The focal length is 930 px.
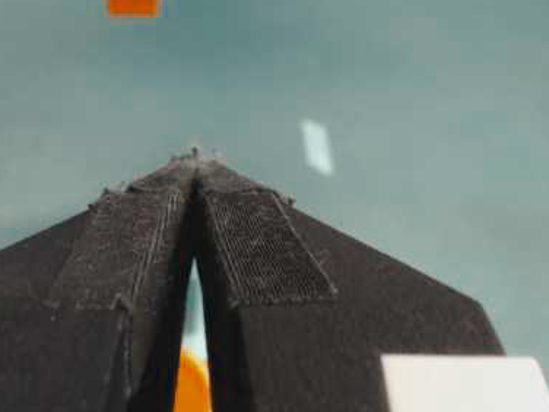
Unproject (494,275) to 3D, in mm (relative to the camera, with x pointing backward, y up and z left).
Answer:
(-494, -35, -113)

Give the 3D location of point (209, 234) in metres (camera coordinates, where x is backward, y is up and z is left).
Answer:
(-0.092, -0.003, 0.006)

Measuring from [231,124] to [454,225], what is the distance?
0.143 meters

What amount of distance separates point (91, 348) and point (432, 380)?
0.023 metres

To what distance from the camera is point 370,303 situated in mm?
70

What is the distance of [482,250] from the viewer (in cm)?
50.7

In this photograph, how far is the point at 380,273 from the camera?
0.076 m

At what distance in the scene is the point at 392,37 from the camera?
2.109ft

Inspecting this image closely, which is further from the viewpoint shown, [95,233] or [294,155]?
[294,155]

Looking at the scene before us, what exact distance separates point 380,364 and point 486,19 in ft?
2.094

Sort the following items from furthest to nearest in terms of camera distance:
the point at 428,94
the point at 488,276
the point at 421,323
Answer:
the point at 428,94
the point at 488,276
the point at 421,323

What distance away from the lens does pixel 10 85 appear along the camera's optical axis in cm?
57.4

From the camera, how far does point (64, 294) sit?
0.229 ft

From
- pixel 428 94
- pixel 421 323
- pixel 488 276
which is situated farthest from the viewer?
pixel 428 94

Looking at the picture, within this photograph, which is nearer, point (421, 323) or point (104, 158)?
point (421, 323)

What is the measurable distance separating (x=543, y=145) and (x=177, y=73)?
22.9 cm

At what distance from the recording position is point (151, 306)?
0.081 m

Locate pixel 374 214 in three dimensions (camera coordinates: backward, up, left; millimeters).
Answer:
(-517, -4, -54)

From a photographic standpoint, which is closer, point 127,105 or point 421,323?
point 421,323

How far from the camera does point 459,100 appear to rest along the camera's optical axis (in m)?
0.599

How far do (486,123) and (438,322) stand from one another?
533mm

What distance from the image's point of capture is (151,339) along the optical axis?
82 mm
